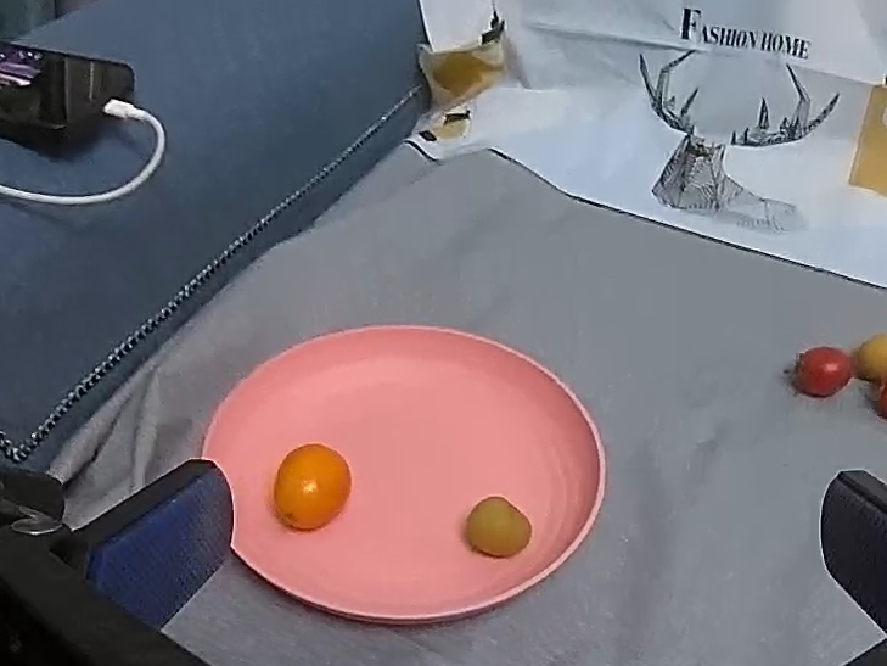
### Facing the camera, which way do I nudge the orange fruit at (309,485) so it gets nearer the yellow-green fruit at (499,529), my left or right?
Left

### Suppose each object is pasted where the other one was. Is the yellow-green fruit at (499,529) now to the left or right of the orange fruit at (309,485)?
Left

